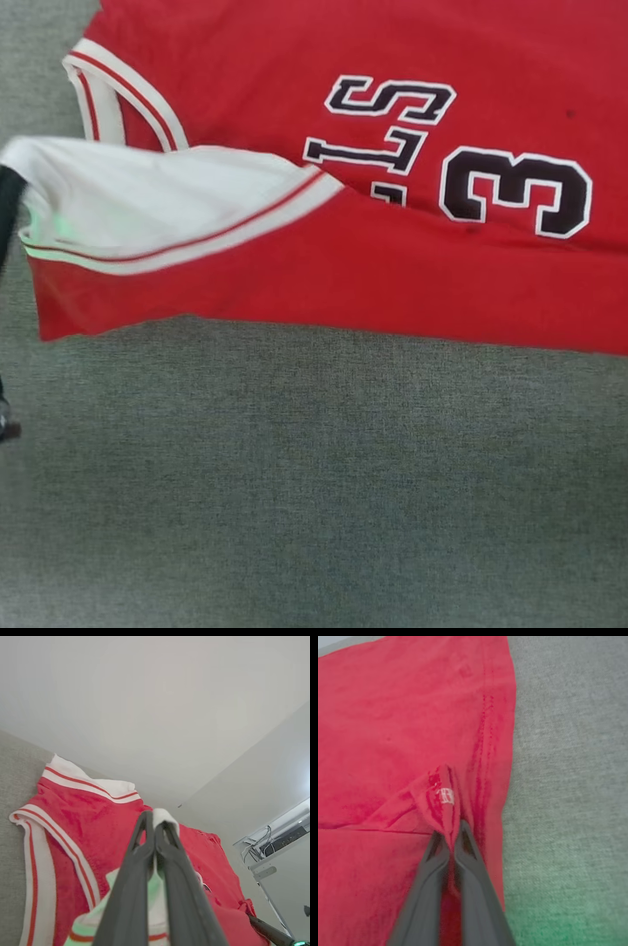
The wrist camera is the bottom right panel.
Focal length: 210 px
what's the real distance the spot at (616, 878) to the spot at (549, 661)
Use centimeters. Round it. Approximately 14 cm
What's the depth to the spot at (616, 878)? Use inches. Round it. Approximately 4 in
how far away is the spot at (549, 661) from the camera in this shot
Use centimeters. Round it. Approximately 15 cm
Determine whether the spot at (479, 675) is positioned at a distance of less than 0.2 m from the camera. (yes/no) Yes
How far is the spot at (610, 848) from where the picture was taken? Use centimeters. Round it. Approximately 10 cm
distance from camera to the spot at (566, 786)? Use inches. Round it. Approximately 4 in
